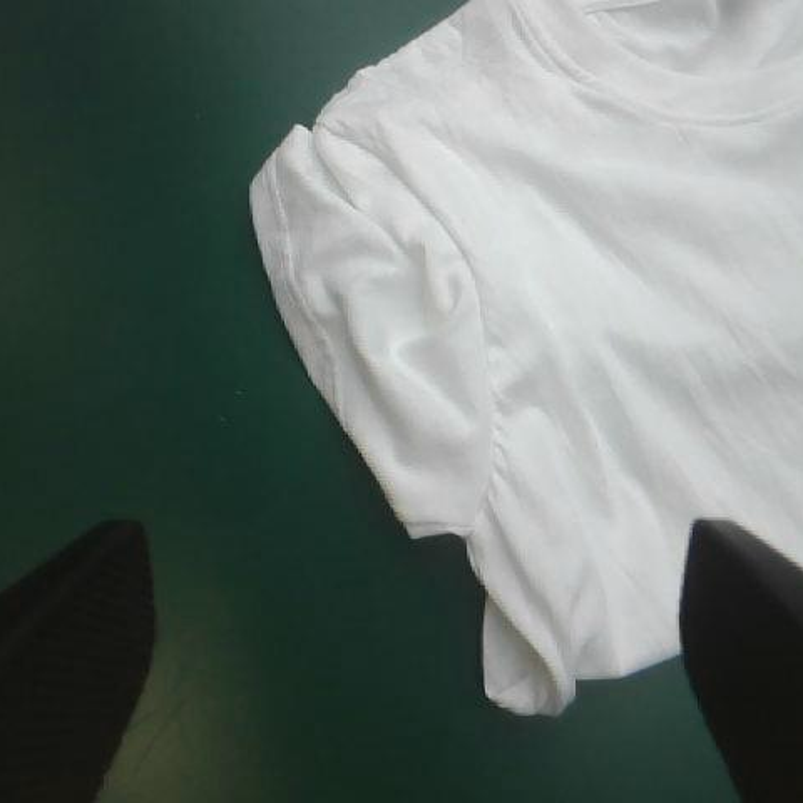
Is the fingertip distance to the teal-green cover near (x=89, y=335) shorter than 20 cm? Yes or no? no
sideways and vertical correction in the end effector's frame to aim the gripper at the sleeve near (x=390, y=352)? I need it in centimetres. left by 0.9 cm, down by 4.1 cm
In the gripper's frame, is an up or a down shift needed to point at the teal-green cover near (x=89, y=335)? down
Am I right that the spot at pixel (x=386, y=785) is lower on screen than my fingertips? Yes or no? yes
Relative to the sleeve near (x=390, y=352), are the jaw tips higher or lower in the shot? lower
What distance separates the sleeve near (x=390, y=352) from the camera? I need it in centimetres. 32.8 cm
